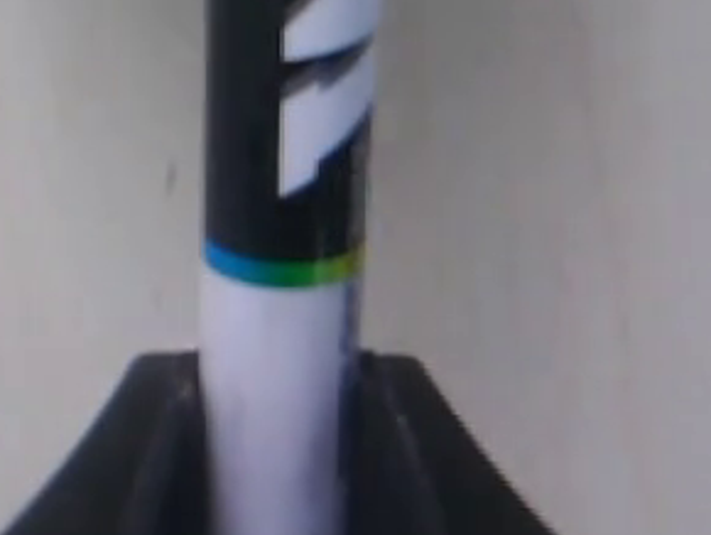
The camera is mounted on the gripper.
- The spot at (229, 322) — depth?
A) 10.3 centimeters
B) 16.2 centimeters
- A) 10.3 centimeters
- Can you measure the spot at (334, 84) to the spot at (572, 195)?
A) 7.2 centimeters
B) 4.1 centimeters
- A) 7.2 centimeters
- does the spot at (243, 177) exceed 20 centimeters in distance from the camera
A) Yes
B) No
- B) No
